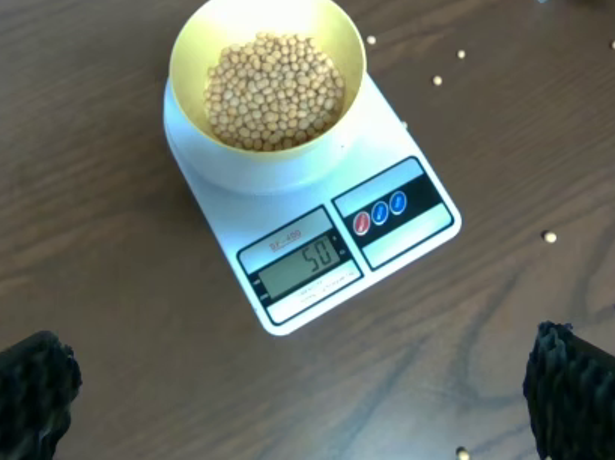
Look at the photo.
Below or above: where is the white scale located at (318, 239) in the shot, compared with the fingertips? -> Above
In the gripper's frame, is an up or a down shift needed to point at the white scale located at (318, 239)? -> Down
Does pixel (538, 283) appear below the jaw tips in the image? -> Nope
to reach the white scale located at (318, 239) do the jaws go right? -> Yep
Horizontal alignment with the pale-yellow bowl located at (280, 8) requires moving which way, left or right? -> Left
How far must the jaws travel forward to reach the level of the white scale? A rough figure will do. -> 21 cm
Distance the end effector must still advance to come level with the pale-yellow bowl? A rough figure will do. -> 28 cm
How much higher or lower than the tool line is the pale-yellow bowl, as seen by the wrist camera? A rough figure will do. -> Up: 4 cm
